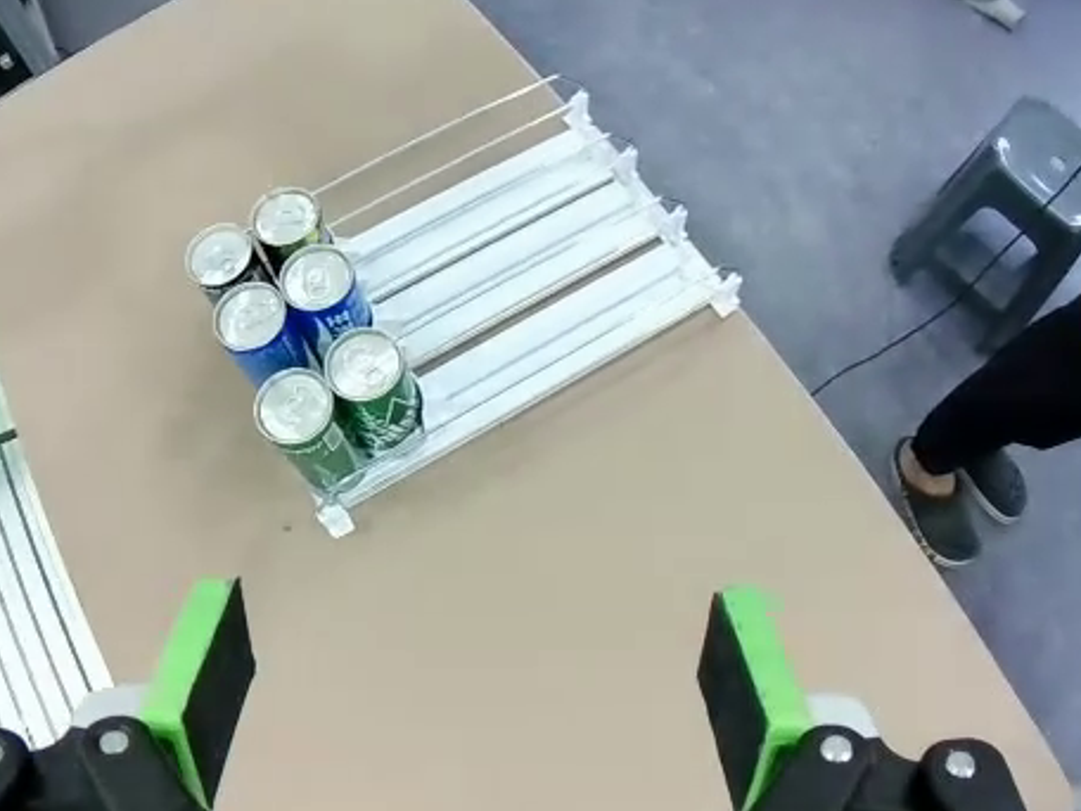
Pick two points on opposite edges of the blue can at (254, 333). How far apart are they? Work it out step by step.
Physical span ≈ 4.6 cm
Endpoints: (227, 346), (287, 318)
Apparent span = √((287 − 227)² + (346 − 318)²) = 66 px
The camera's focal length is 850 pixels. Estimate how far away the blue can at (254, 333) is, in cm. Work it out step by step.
Depth = focal length × physical span ÷ apparent span = 850 × 4.6 ÷ 66 = 59.2 cm
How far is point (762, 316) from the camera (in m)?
1.67
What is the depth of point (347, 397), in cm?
53.9
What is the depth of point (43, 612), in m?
0.77
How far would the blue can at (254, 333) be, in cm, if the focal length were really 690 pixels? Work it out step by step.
Depth = focal length × physical span ÷ apparent span = 690 × 4.6 ÷ 66 = 48.1 cm
